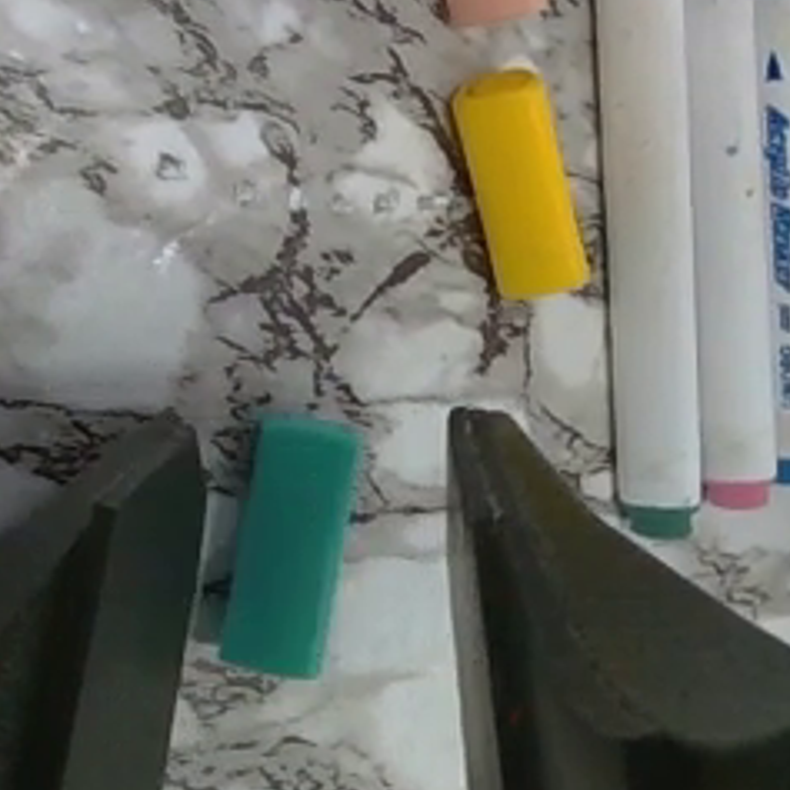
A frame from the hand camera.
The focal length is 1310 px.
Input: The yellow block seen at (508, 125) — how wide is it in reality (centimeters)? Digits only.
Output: 1.3
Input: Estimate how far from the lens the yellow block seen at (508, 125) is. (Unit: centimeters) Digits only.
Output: 17.2
